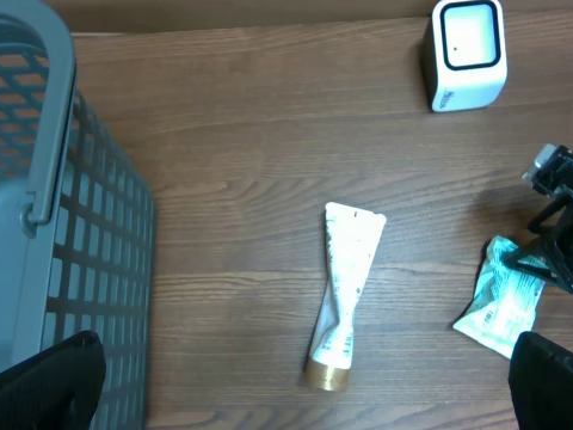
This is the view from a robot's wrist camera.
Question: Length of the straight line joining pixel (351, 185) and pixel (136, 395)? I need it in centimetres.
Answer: about 35.2 centimeters

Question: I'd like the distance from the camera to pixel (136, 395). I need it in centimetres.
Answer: about 41.4 centimeters

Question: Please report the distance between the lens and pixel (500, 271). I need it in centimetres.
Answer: about 44.3 centimeters

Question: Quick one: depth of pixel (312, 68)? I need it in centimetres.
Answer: about 56.8 centimeters

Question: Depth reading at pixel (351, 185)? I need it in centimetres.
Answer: about 51.6 centimeters

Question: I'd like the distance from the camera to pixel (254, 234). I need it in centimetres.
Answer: about 50.8 centimeters

